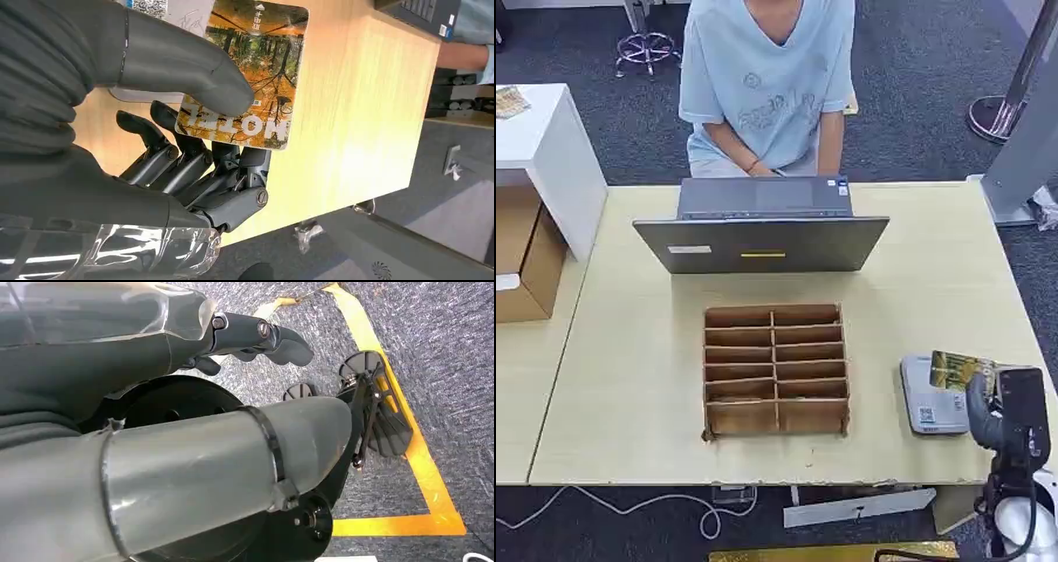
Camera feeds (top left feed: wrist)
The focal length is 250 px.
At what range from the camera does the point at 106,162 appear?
0.21 m
